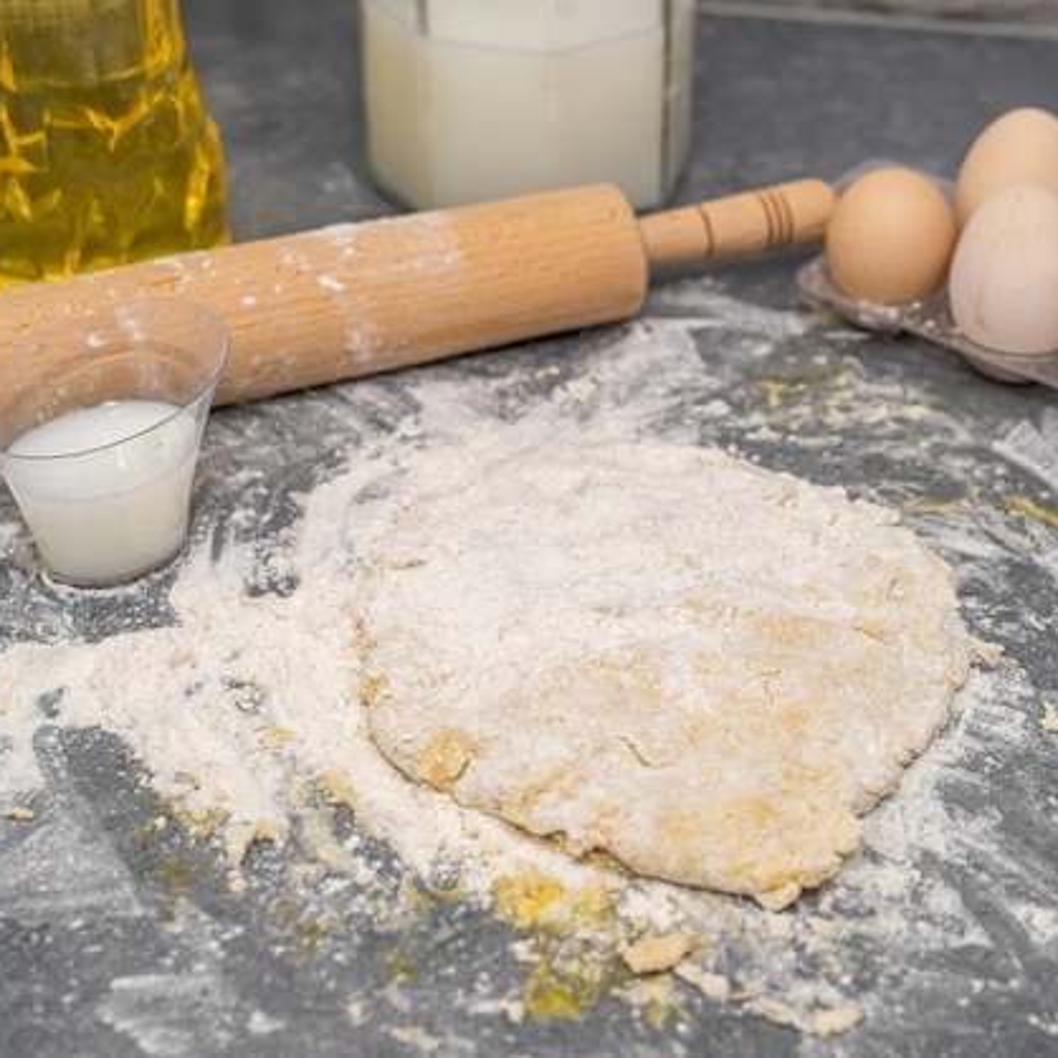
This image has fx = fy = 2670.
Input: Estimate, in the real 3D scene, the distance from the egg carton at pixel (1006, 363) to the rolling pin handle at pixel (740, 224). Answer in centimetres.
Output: 11.5
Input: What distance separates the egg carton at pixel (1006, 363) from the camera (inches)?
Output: 35.3
